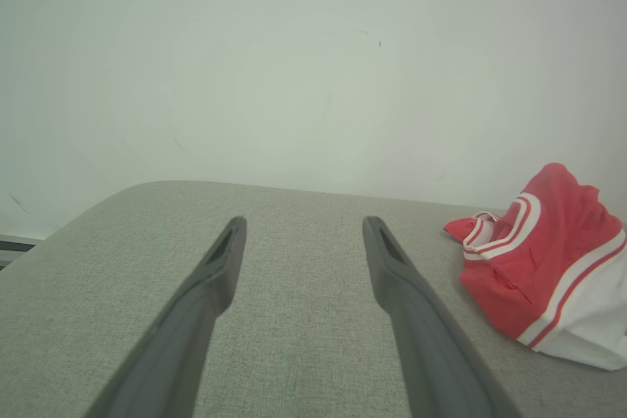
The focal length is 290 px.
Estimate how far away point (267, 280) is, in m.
0.276
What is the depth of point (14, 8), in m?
0.520
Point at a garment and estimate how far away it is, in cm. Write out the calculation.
Location: (553, 277)
Edge pixels: (512, 203), (610, 369)
Size in the image = sqrt((610 - 512)^2 + (369 - 203)^2) = 193 px
Physical size: about 15.9 cm
Depth = focal length * physical size / size in the image = 290 * 15.9 / 193 = 23.9 cm
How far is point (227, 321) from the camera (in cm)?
23.5
